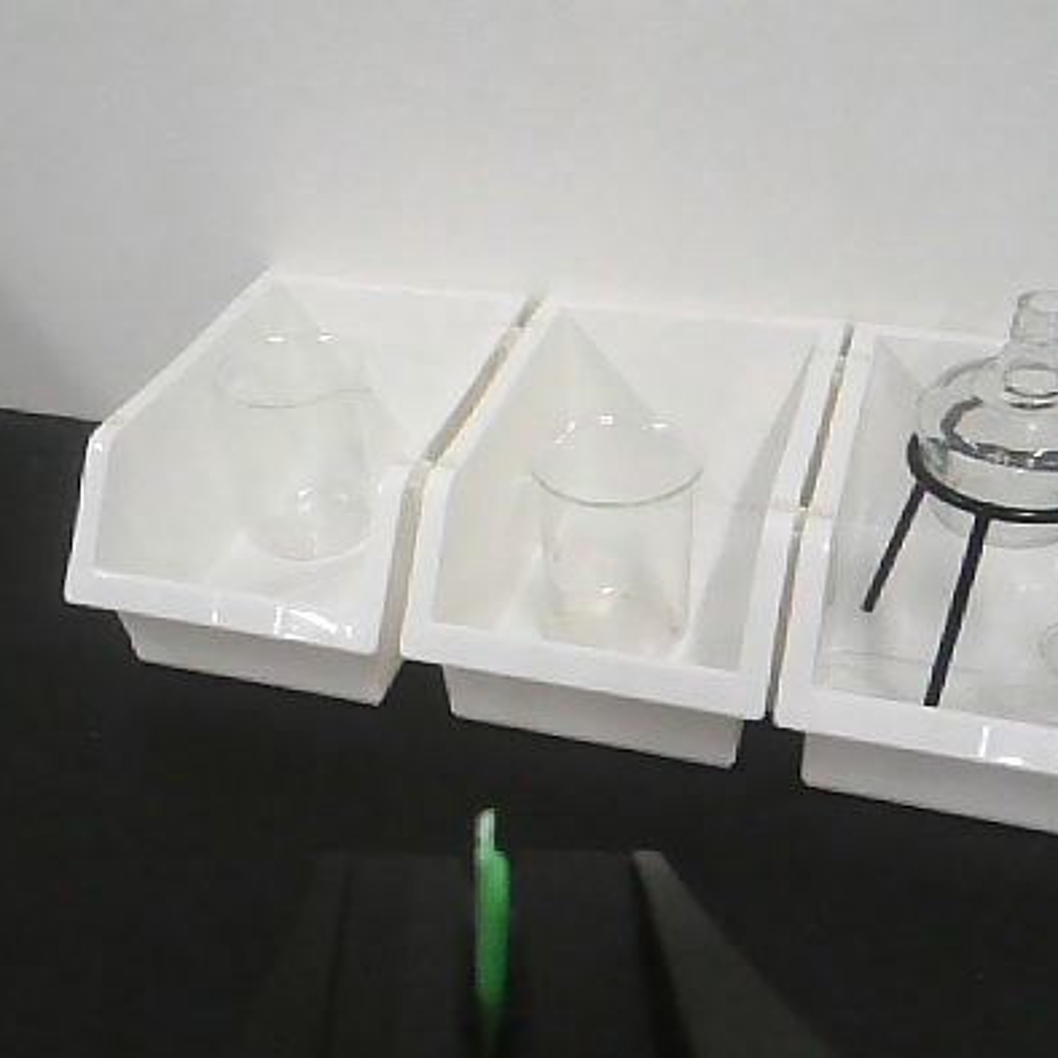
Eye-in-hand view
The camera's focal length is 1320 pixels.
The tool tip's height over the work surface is 31 centimeters.
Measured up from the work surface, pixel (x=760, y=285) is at 12 centimeters.
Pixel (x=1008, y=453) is 14 centimeters above the work surface.
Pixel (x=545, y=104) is 21 centimeters above the work surface.
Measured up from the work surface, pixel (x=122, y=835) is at 0 centimeters.
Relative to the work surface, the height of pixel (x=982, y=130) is 20 centimeters.
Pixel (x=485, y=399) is 11 centimeters above the work surface.
